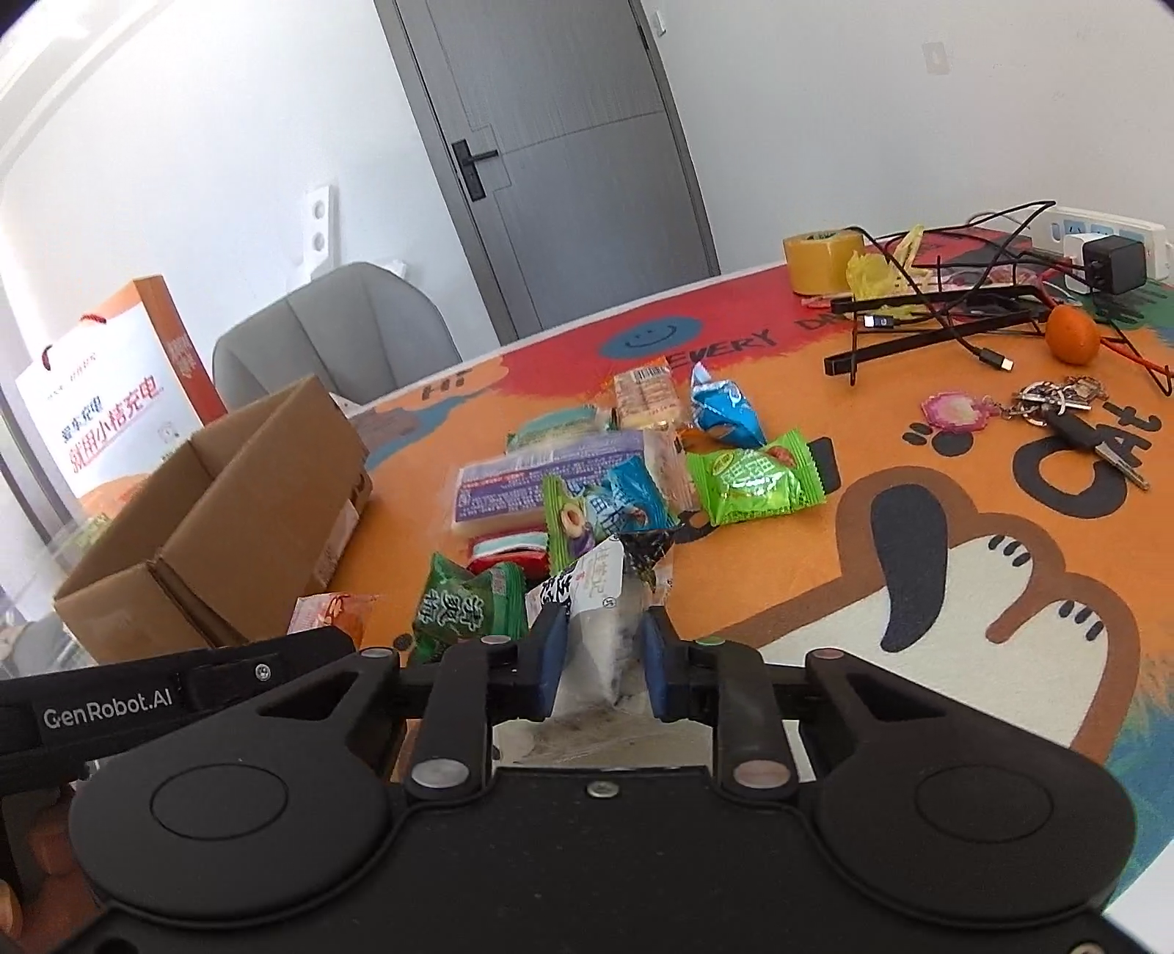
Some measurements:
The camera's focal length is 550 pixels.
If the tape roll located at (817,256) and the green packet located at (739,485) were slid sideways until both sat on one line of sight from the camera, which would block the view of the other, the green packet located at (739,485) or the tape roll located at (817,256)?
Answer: the green packet
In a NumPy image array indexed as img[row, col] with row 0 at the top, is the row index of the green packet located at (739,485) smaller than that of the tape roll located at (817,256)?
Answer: no
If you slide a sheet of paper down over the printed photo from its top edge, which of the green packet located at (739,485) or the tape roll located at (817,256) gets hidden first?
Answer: the tape roll
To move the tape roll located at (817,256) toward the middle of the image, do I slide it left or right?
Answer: left
